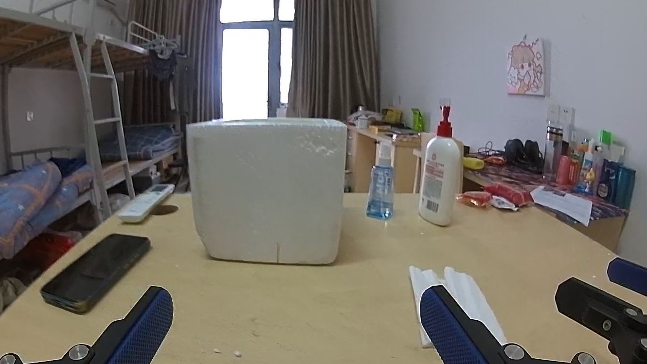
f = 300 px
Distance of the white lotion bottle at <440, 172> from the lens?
44.4 cm
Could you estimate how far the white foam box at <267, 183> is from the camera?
32.0 cm
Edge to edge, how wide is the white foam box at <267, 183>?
16.9 cm
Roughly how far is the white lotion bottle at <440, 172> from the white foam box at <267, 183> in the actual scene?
29.3 cm
